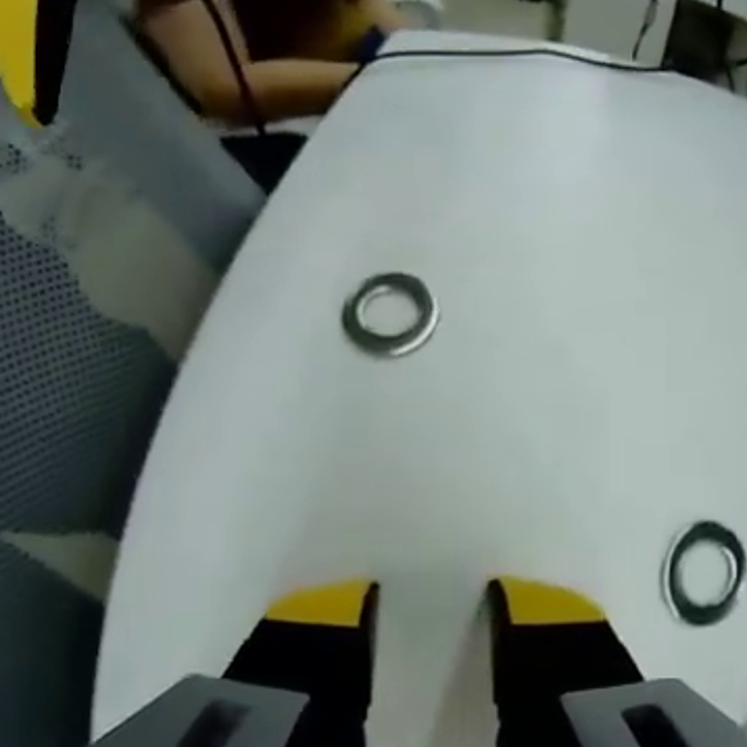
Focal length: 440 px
What's the grasp width for the metal washer near column 387, row 345, in centimetres? 3.5
depth of the metal washer near column 387, row 345
Give it in centimetres. 15.7
